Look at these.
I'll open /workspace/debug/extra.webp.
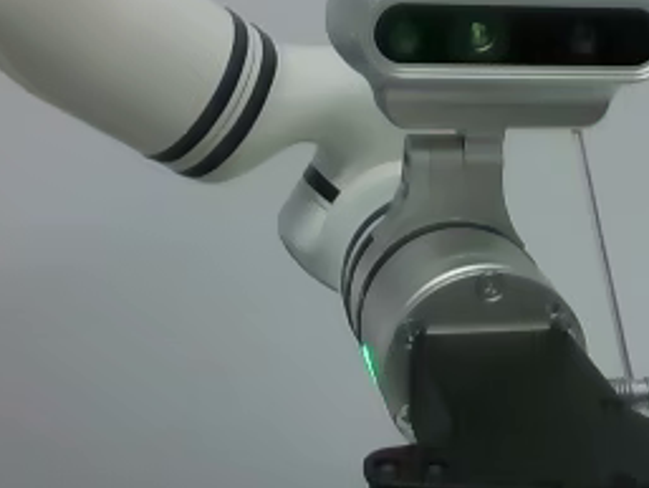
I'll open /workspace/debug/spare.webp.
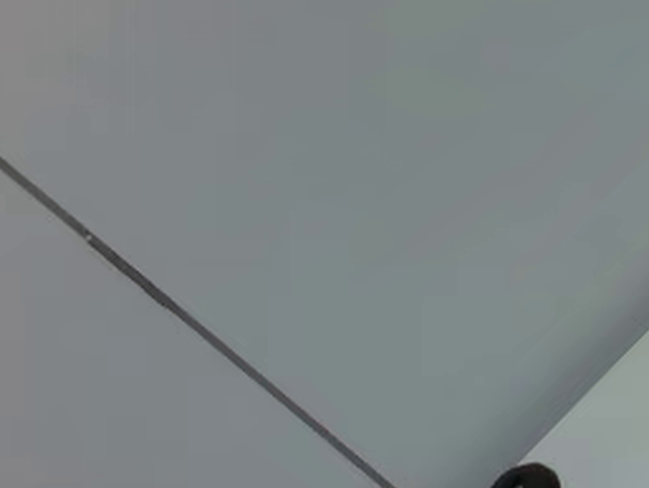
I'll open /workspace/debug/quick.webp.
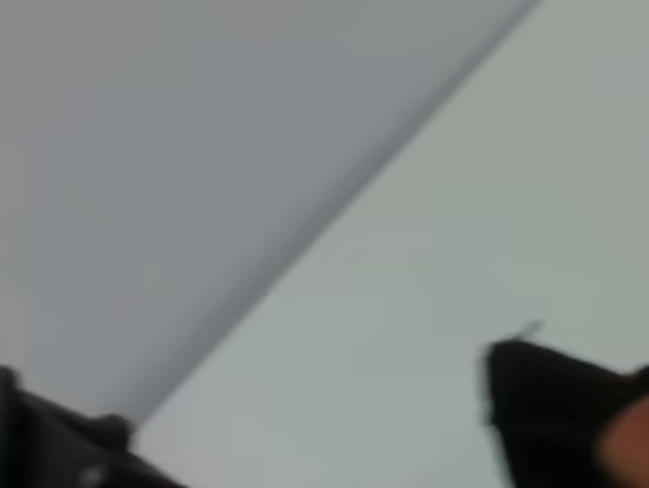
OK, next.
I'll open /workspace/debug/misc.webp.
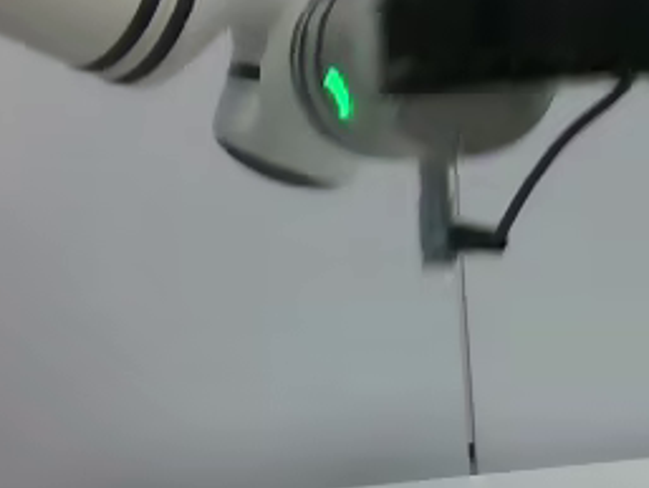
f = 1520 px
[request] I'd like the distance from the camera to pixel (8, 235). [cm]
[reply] 80.7 cm
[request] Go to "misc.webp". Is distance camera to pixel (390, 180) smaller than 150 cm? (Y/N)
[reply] Y
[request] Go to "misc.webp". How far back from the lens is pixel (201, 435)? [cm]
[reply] 83.0 cm
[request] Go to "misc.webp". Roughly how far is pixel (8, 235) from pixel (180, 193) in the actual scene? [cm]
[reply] 8.8 cm
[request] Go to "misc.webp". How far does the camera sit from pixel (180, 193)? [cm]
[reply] 80.1 cm
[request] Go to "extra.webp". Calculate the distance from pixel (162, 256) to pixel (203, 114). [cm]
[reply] 28.9 cm
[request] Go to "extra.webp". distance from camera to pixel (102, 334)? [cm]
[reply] 82.7 cm
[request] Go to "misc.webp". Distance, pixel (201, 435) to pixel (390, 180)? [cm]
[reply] 17.0 cm
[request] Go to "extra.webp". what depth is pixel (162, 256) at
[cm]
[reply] 81.8 cm
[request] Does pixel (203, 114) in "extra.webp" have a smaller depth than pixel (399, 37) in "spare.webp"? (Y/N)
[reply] Y
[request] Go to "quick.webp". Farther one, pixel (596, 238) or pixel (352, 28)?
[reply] pixel (352, 28)
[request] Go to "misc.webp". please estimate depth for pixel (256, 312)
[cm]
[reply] 81.6 cm
